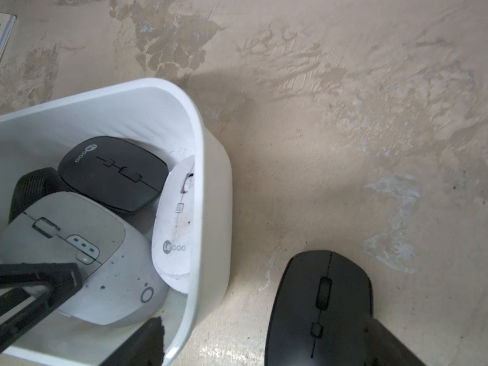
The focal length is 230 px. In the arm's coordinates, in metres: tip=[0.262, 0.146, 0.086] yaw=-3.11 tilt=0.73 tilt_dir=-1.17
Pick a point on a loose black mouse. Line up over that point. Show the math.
Loose black mouse: pixel (317, 319)
Going straight down, the gripper lands at: (288, 308)
Offset right in the image: about 0.017 m
Offset up in the image: about -0.005 m
Image right, in the arm's axes = (cos(yaw), sin(yaw)) = (cos(-3.11), sin(-3.11)) = (-1.000, -0.032)
Image up, in the arm's axes = (-sin(yaw), cos(yaw)) = (0.032, -1.000)
Move = offset right * image right + offset up * image up = 0.017 * (-1.000, -0.032) + (-0.005) * (0.032, -1.000) = (-0.017, 0.004) m
New position = tip + move = (0.262, 0.146) + (-0.017, 0.004) = (0.245, 0.150) m
Distance to move = sqrt((-0.017)^2 + 0.004^2) = 0.017 m
Lined up already (within 0.02 m)? 0.017 < 0.02, so yes
